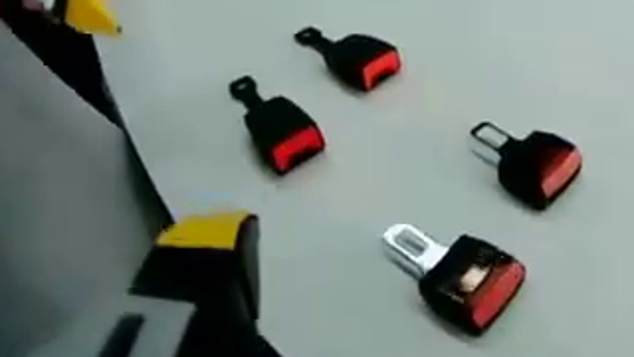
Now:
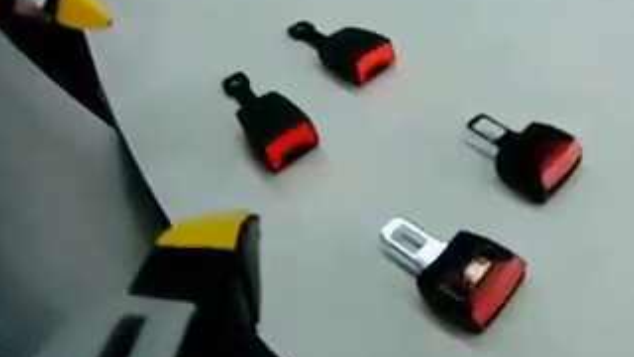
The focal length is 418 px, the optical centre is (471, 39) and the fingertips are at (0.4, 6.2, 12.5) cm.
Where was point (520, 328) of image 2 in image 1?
[520, 330]
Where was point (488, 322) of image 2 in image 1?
[488, 324]
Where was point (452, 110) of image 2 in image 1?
[457, 117]
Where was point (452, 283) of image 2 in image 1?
[453, 286]
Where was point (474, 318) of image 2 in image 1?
[474, 320]
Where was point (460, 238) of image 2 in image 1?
[461, 243]
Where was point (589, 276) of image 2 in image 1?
[588, 282]
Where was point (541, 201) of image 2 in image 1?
[542, 208]
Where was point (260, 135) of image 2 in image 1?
[267, 139]
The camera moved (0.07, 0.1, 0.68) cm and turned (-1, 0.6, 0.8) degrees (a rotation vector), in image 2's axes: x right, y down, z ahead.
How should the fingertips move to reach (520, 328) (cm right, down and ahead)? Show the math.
Match in image 1: (520, 330)
Lens distortion: too large to triangulate
Depth ≈ 19.5 cm
Right of the camera ≈ 2.7 cm
Down from the camera ≈ 16.3 cm
Offset = (right, down, depth) − fingertips = (2.7, 16.3, 19.5) − (0.4, 6.2, 12.5) = (2.3, 10.1, 7.0) cm
Between the fingers? no
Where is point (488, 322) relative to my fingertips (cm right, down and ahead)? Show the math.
Match in image 1: (488, 324)
Lens distortion: too large to triangulate
Depth ≈ 19.0 cm
Right of the camera ≈ 0.9 cm
Down from the camera ≈ 15.4 cm
Offset = (right, down, depth) − fingertips = (0.9, 15.4, 19.0) − (0.4, 6.2, 12.5) = (0.5, 9.2, 6.5) cm
Between the fingers? no
